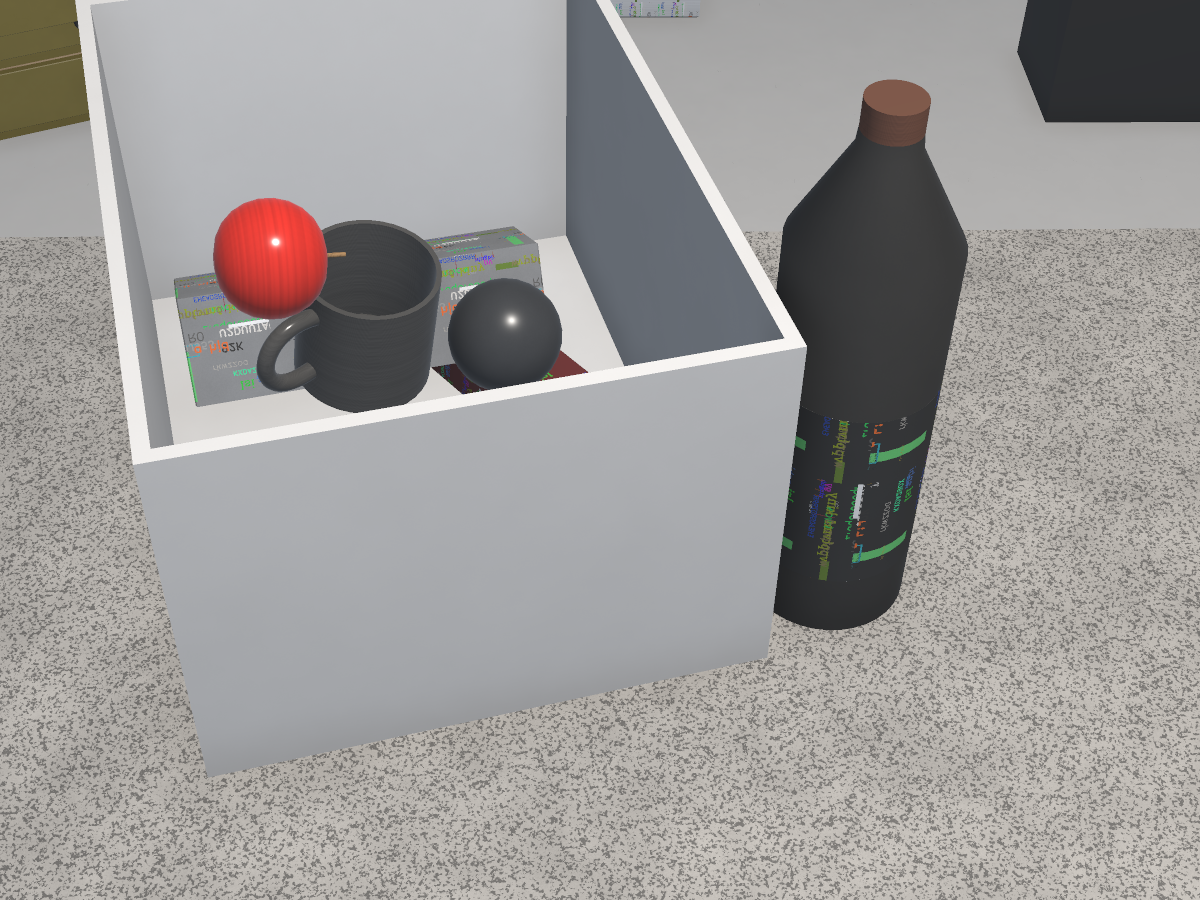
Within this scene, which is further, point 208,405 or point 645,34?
point 645,34

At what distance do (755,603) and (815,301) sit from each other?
0.583 feet

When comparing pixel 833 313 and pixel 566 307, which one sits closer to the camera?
pixel 833 313

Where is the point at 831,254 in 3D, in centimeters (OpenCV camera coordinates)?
(10.6, -9.0, 78.7)

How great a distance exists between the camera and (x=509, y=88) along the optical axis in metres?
1.105

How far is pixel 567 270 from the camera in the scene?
117.0cm

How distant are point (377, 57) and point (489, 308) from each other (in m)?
0.200

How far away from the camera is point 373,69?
1.069 m

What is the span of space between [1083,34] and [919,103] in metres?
1.774

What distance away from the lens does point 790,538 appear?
2.980ft

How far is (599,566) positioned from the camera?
0.841m

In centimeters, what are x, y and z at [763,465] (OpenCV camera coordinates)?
(7.8, 0.7, 82.5)

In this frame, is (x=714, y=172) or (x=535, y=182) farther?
(x=714, y=172)

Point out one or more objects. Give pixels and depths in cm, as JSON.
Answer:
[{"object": "mug", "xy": [357, 344], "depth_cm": 93.4}]

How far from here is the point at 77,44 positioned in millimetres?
2371

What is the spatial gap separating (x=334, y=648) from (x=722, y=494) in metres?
0.201

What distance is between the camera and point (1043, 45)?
2.496 m

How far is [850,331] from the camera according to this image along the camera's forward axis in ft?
2.628
